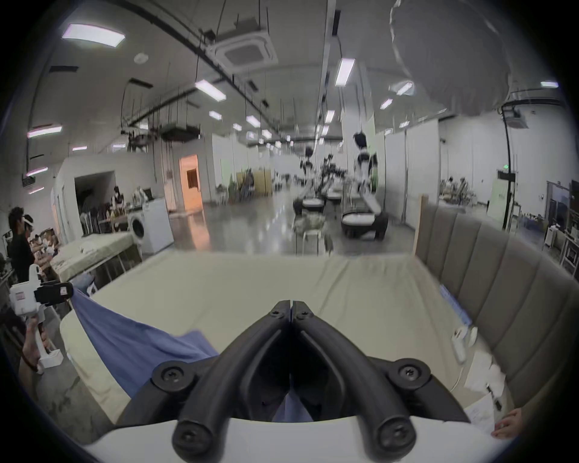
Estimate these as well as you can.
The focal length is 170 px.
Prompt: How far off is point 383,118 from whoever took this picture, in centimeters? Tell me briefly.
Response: I'd say 694 cm.

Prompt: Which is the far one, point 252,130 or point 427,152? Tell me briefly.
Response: I'd go with point 252,130.

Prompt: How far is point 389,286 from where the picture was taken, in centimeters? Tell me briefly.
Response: The camera is 64 cm from point 389,286.

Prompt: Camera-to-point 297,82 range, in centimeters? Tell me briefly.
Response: 526 cm from the camera.

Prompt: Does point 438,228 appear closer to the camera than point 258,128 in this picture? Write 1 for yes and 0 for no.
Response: 1

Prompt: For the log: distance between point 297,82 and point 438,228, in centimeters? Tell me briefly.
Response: About 763 cm, straight-line.

